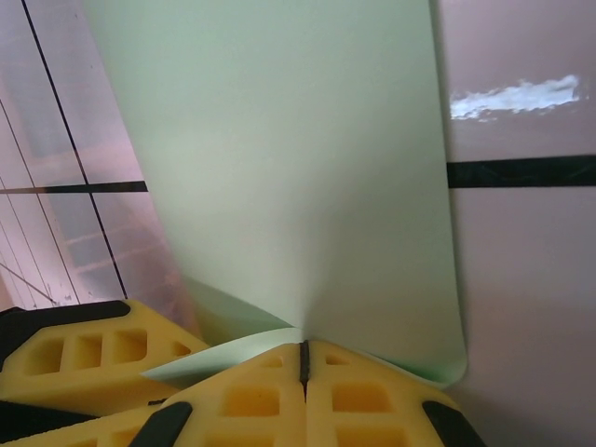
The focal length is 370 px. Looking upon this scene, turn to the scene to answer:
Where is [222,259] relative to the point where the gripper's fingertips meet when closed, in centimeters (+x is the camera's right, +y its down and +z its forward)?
(-2.5, -2.5, 1.6)

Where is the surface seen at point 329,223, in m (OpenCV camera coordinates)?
(0.007, -0.001, 0.076)

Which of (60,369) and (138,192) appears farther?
(138,192)

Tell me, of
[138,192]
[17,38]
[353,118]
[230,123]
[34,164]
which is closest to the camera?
[353,118]

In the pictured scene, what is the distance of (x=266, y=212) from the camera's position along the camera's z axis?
8.8 centimetres

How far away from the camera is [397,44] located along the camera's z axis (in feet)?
0.180

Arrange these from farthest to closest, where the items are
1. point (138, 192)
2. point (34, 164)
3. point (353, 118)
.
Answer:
1. point (34, 164)
2. point (138, 192)
3. point (353, 118)

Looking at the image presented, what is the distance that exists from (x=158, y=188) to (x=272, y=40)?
69 mm

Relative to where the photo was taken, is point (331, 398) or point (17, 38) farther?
point (17, 38)

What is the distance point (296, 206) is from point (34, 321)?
3.73 inches

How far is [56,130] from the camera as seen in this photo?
0.169 metres

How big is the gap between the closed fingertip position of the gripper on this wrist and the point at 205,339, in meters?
0.058

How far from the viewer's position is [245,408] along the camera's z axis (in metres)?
0.072

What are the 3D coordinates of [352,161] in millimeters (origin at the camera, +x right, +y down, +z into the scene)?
(10, -12, 67)

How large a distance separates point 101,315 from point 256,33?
0.097 meters

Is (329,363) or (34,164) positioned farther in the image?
(34,164)

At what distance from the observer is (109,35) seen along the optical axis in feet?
0.359

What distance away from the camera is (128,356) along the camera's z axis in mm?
114

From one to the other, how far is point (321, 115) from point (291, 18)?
18mm

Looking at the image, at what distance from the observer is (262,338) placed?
0.326 ft

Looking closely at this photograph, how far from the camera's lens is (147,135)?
0.375 ft

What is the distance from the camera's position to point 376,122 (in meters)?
0.062

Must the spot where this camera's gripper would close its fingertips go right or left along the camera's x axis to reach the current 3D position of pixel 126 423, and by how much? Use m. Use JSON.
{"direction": "left", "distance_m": 0.042}

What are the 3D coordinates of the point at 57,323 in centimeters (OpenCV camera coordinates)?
(-7.5, 3.0, 11.3)

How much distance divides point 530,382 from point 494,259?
0.071 ft

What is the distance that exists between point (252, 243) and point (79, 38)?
0.316ft

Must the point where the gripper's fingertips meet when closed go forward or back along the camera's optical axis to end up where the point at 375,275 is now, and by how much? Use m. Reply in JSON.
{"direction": "back", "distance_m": 0.020}
